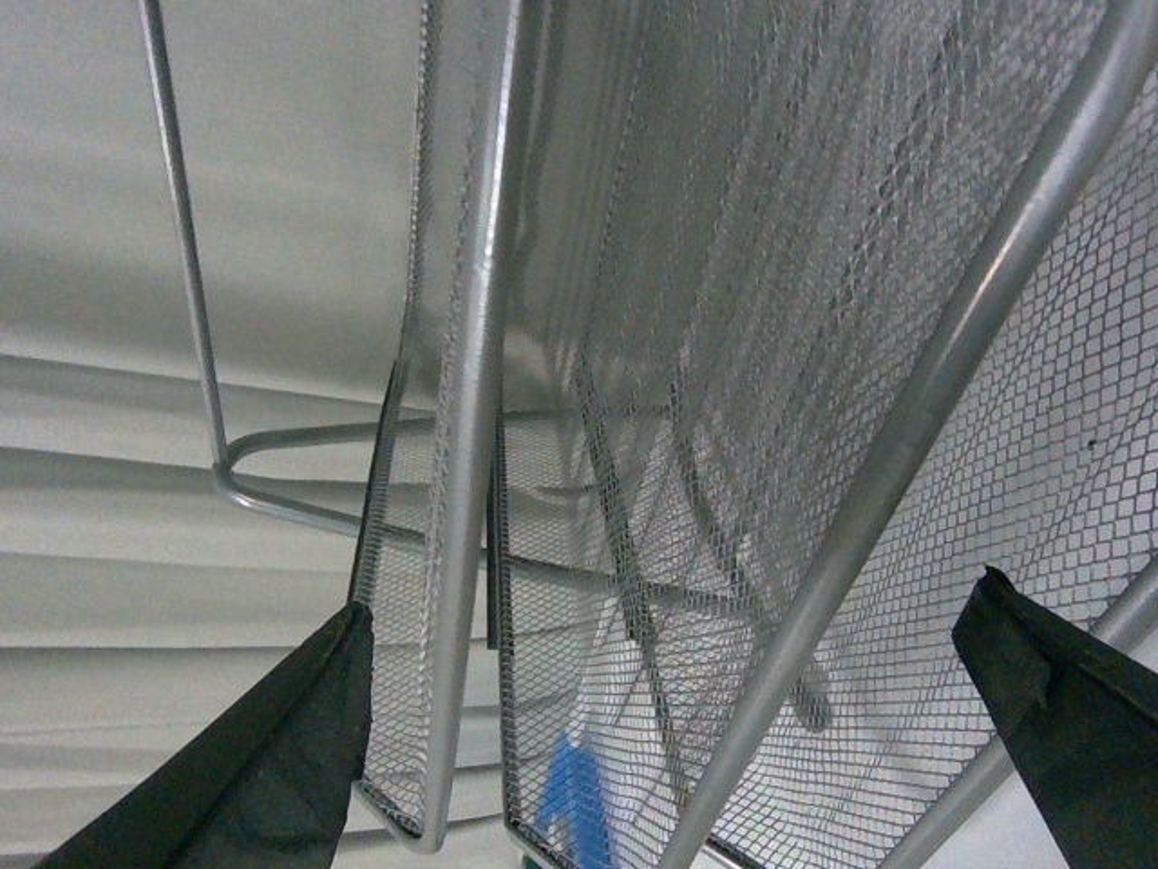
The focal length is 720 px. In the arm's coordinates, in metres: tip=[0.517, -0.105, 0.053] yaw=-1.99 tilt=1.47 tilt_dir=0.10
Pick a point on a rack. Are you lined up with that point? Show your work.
Rack: pixel (467, 361)
Spot straight below the gripper: (839, 620)
Offset right in the picture: about 0.003 m
Offset up in the picture: about 0.035 m
Picture right, in the arm's axes = (cos(yaw), sin(yaw)) = (cos(-1.99), sin(-1.99)) = (-0.407, -0.913)
Picture up, in the arm's axes = (-sin(yaw), cos(yaw)) = (0.913, -0.407)
Move = offset right * picture right + offset up * picture up = 0.003 * (-0.407, -0.913) + 0.035 * (0.913, -0.407) = (0.031, -0.017) m
Goal = tip + move = (0.517, -0.105) + (0.031, -0.017) = (0.548, -0.122) m
Distance to move = sqrt(0.031^2 + (-0.017)^2) = 0.035 m
Lined up (within 0.02 m)? 0.035 >= 0.02, so no
